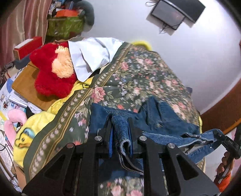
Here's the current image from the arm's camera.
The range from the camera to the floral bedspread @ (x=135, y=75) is 454 mm.
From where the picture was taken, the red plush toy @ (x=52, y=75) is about 261 mm away.
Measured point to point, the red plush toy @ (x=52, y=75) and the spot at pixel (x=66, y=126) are 199 mm apart.
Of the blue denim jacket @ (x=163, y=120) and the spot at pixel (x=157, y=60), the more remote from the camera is the spot at pixel (x=157, y=60).
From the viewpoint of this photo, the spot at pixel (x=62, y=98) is 294 mm away.
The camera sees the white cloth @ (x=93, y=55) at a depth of 404 mm.
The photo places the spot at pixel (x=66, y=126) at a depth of 192 mm.
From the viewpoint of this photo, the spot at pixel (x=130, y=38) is 1146 mm away.
